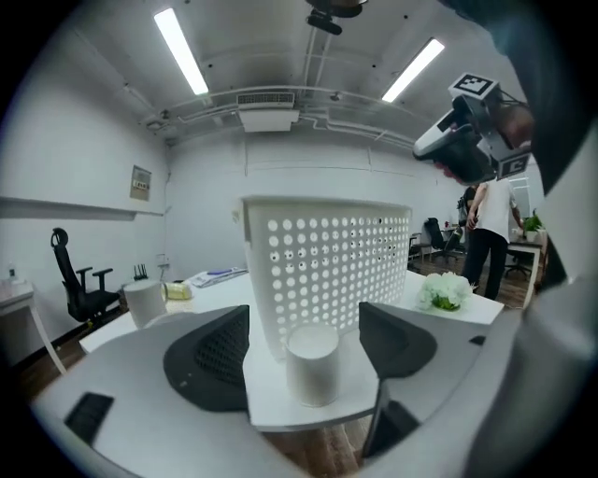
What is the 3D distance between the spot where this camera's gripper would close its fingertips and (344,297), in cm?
11.0

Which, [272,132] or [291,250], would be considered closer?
[291,250]

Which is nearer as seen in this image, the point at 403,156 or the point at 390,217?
the point at 390,217

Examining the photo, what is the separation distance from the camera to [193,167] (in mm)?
2320

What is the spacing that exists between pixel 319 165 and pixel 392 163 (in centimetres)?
192.1

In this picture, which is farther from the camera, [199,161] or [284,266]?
[199,161]

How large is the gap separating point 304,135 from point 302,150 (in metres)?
0.373

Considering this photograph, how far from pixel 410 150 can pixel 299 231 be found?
15.489 ft

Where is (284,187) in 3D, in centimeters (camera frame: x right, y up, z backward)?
(-33.5, 98.8, -262.5)

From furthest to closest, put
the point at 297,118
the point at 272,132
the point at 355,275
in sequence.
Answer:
the point at 272,132 → the point at 297,118 → the point at 355,275

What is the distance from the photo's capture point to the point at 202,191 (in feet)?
7.848

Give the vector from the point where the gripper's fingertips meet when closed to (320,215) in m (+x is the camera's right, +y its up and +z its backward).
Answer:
(0.013, 0.081, -0.055)

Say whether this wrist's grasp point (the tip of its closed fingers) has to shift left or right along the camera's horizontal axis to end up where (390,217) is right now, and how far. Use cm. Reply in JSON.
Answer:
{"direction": "right", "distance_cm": 14.6}

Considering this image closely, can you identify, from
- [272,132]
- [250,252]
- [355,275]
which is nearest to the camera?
[250,252]

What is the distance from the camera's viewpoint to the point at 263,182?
2.568m

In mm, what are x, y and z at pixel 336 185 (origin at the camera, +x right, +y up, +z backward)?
(714, 1087, -2748)

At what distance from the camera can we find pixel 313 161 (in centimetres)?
265.8

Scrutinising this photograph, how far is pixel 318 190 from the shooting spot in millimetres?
2710

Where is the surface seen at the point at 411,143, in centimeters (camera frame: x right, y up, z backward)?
(254.6, 221.3, -241.8)

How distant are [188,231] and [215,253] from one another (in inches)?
28.74

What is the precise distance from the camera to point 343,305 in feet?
0.653

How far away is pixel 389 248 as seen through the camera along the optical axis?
23.2 cm

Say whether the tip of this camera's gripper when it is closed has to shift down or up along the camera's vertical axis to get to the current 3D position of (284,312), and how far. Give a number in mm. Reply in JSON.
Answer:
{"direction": "down", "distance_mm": 37}

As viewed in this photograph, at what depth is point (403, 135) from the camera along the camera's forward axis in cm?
224.5

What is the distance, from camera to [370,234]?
0.205m

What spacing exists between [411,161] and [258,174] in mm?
3895

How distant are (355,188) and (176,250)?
398.6cm
